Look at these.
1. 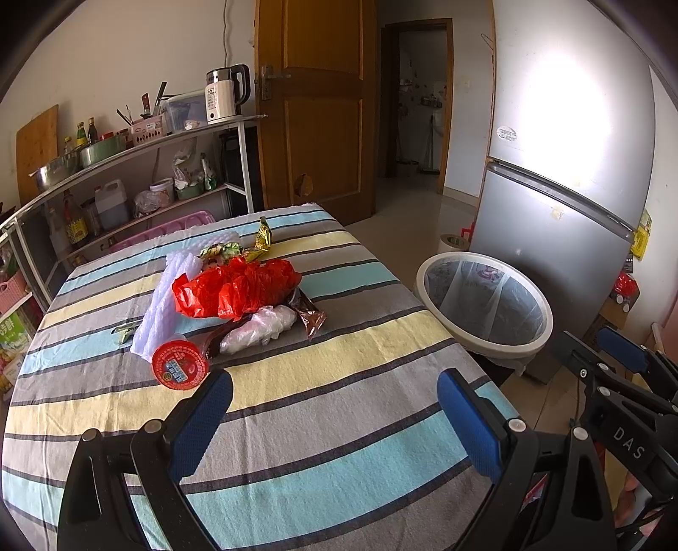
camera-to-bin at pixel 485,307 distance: 0.464 metres
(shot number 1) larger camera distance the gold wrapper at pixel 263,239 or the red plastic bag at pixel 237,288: the gold wrapper
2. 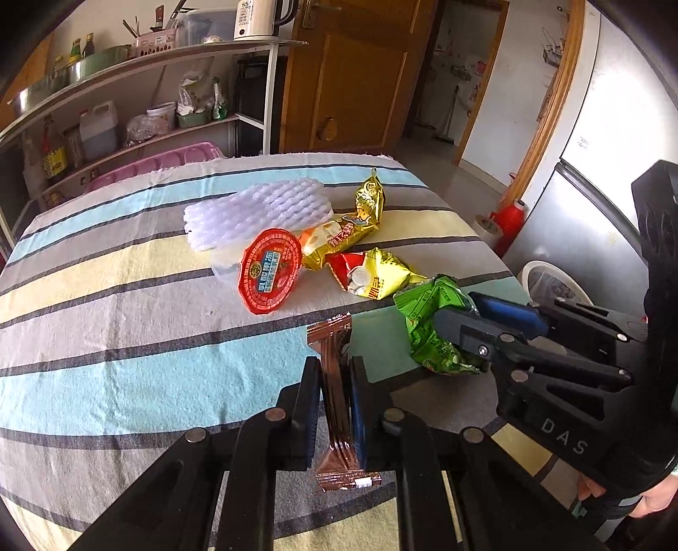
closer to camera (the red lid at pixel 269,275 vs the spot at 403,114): the red lid at pixel 269,275
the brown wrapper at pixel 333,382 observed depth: 0.110 metres
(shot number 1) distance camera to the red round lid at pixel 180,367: 0.176 metres
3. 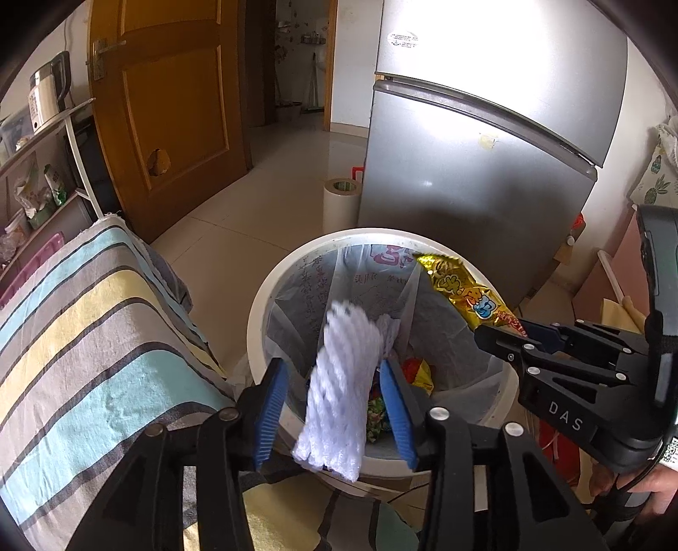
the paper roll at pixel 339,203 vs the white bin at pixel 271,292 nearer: the white bin
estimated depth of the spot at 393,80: 0.363 metres
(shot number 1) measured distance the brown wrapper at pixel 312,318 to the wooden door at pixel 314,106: 1.267 metres
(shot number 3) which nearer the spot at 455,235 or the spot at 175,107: the spot at 455,235
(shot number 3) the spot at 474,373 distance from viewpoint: 0.237 metres
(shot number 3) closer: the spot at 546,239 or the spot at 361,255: the spot at 361,255
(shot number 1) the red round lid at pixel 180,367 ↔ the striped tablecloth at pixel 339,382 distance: 0.129 metres
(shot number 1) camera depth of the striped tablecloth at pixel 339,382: 0.197 metres
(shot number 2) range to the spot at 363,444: 0.070 metres
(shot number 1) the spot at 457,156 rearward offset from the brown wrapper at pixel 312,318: 1.798 metres
